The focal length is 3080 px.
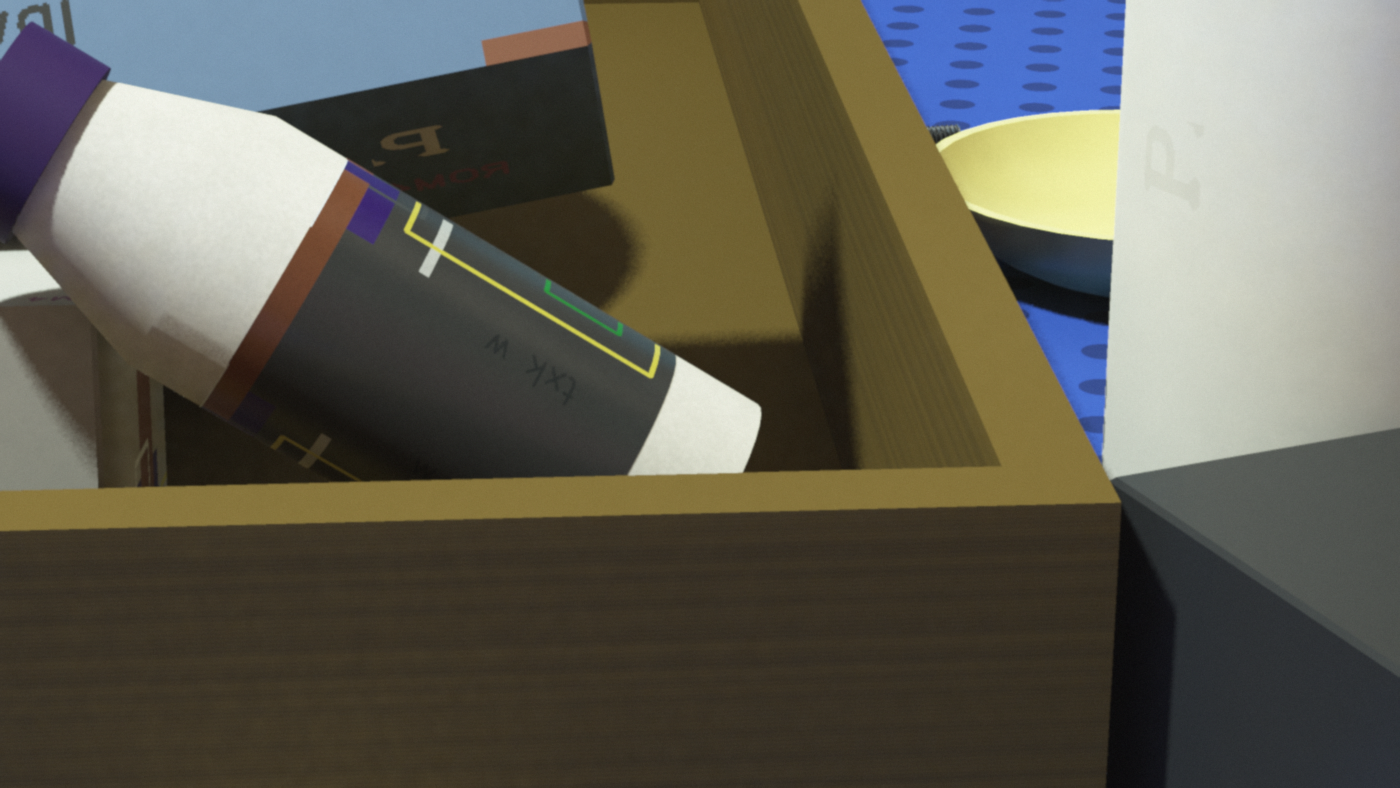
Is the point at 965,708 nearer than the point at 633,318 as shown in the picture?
Yes

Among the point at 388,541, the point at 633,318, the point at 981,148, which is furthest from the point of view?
the point at 981,148

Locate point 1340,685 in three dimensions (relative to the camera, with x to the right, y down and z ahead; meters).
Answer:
(0.079, 0.036, 0.382)

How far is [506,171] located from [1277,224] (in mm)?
160

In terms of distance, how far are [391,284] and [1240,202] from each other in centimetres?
12.6

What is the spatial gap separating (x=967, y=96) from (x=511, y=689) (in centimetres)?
50.1

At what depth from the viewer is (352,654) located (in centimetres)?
40.8

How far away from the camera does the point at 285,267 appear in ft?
1.427

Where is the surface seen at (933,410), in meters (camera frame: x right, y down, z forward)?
(0.037, 0.003, 0.483)

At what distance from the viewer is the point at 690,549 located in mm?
406

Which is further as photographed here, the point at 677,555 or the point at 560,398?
the point at 560,398

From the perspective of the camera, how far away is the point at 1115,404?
492 millimetres

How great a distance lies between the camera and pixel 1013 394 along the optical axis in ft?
1.462

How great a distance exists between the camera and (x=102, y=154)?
17.19 inches

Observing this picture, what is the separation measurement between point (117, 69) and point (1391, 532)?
0.741 feet

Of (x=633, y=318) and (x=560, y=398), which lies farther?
(x=633, y=318)

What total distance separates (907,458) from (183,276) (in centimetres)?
13.7

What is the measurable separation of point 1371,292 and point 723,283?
0.282 metres

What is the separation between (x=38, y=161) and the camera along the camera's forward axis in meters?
0.435

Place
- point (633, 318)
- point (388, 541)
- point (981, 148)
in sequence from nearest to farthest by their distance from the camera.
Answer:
point (388, 541) → point (633, 318) → point (981, 148)

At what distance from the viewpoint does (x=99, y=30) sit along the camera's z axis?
51.3cm

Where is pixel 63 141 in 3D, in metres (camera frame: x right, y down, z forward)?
(-0.090, -0.036, 0.437)

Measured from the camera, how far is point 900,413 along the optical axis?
1.712 feet
